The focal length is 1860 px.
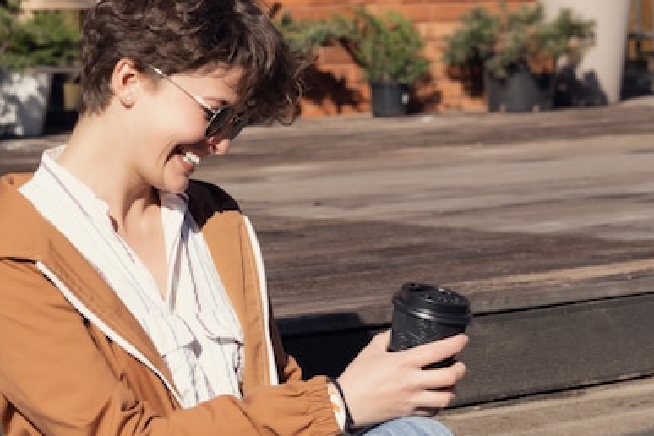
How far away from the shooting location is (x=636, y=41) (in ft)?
42.0

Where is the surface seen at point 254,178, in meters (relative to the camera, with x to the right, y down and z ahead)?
(-0.28, -0.15, 7.22)

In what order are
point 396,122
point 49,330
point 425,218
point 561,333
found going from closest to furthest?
1. point 49,330
2. point 561,333
3. point 425,218
4. point 396,122

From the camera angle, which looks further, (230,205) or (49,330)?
(230,205)

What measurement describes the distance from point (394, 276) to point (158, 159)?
202 centimetres

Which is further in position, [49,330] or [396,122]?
[396,122]

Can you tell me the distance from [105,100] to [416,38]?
7825 millimetres

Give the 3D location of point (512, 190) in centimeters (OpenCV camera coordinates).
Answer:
(66, -10, 658)

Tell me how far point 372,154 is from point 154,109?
563cm

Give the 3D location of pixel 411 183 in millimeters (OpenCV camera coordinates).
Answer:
(313, -128, 6902)

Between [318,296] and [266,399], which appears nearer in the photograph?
[266,399]

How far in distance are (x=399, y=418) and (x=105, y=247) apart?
46cm

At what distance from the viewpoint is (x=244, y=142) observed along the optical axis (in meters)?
8.90

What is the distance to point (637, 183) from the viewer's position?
670 cm

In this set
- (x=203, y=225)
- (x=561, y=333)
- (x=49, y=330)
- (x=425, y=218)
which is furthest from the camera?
(x=425, y=218)

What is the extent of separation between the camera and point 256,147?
859cm

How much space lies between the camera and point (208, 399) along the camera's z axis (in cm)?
248

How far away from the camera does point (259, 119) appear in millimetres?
2592

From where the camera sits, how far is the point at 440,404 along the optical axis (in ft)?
8.10

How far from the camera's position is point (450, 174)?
7.20m

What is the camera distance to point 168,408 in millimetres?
2458

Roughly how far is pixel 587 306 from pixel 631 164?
340 cm

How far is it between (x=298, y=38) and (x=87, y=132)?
7.17m
